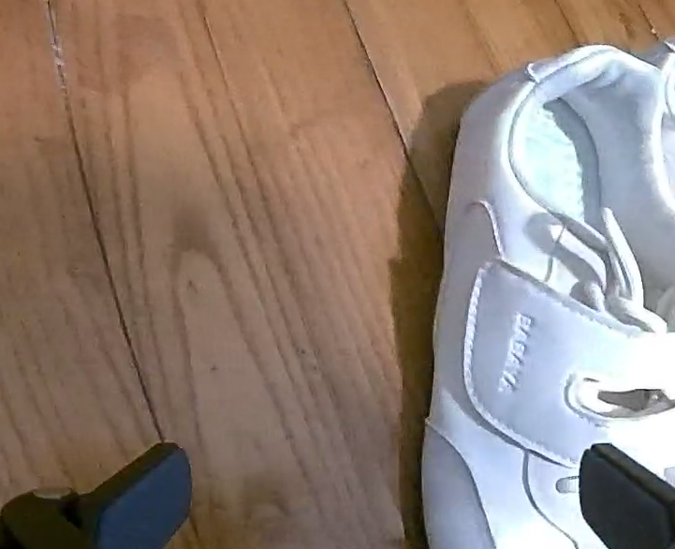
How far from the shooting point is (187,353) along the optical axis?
0.813ft

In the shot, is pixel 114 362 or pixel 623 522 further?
pixel 114 362

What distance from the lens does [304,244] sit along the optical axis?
0.897 feet

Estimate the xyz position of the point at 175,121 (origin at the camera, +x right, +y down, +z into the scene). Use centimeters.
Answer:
(-6.5, -6.1, 26.9)

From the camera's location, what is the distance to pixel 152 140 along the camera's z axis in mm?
264

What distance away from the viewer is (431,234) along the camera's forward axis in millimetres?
293

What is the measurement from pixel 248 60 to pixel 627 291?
180mm

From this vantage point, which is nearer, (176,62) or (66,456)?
(66,456)

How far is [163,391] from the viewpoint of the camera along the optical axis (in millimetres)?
241

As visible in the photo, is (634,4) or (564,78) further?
(634,4)

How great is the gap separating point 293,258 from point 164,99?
83 mm

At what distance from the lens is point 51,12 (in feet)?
0.865

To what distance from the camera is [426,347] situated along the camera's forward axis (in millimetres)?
279

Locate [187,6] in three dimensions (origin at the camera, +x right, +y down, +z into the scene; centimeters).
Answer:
(-6.6, -11.7, 28.5)

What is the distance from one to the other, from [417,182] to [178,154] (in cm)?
10.2

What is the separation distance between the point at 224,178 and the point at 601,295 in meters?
0.147

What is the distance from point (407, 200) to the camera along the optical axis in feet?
0.964
